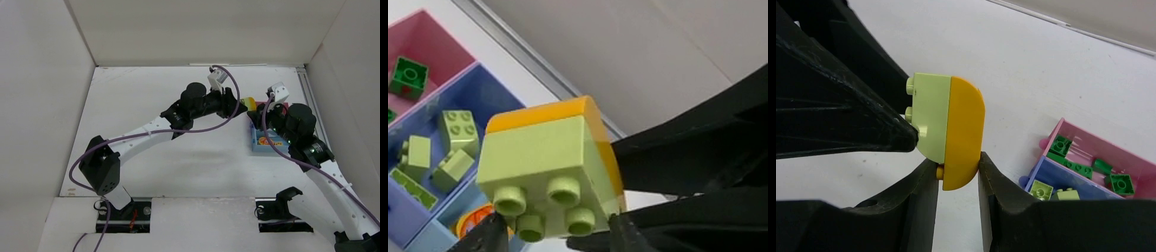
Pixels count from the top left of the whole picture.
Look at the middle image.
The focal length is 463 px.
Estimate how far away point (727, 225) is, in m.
0.15
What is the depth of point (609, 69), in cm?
64.9
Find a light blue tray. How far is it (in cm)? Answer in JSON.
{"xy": [436, 239], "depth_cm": 36.4}
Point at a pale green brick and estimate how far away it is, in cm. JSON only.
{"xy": [544, 164], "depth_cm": 12.7}
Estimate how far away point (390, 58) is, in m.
0.47
